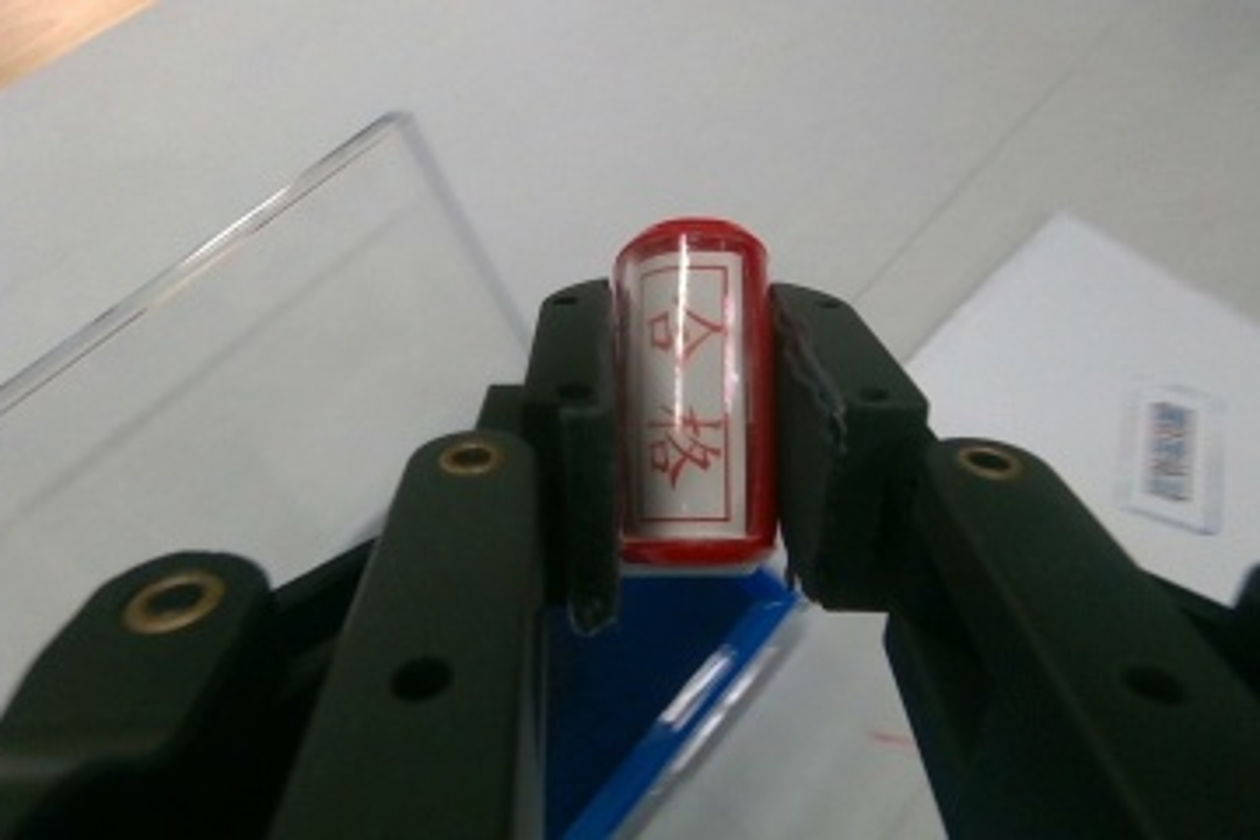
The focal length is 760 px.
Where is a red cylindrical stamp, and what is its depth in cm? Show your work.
Position in the image: (694, 495)
Edge pixels: (689, 218), (699, 565)
Size in pixels = √((699 − 689)² + (565 − 218)²) = 347 px
Real size ≈ 4.8 cm
Depth = focal length × real size ÷ size in pixels = 760 × 4.8 ÷ 347 = 10.5 cm
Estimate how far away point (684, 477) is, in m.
0.101
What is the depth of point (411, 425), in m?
0.221
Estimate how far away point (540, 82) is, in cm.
28.4
